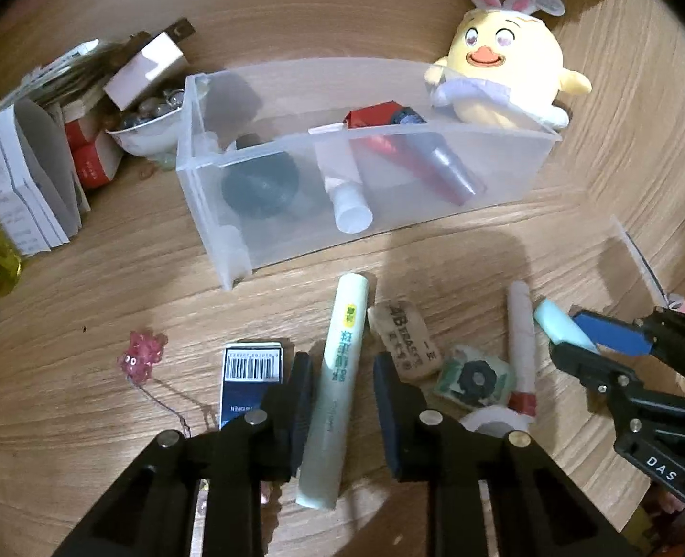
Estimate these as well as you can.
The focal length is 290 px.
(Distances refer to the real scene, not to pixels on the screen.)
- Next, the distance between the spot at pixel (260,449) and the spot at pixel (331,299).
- 3.7 in
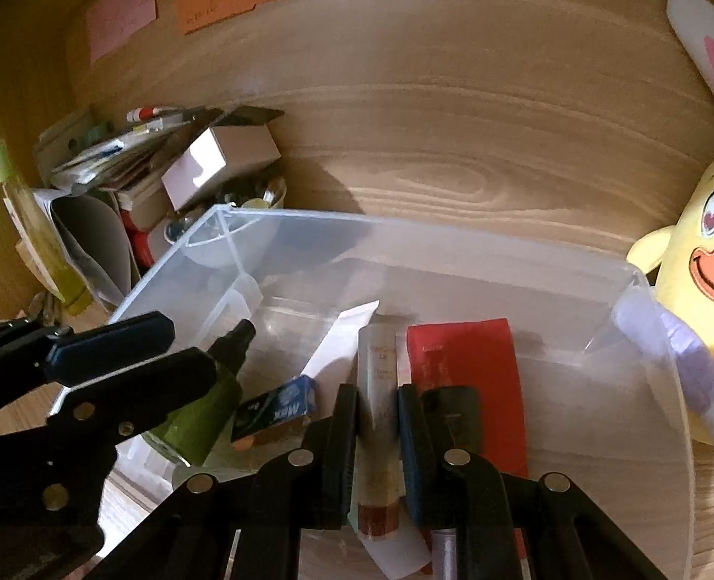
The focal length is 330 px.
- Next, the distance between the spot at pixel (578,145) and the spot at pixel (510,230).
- 3.5 in
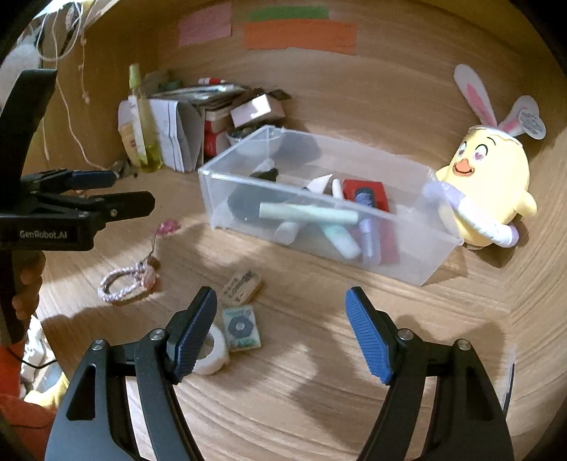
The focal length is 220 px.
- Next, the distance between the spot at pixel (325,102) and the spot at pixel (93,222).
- 14.8 in
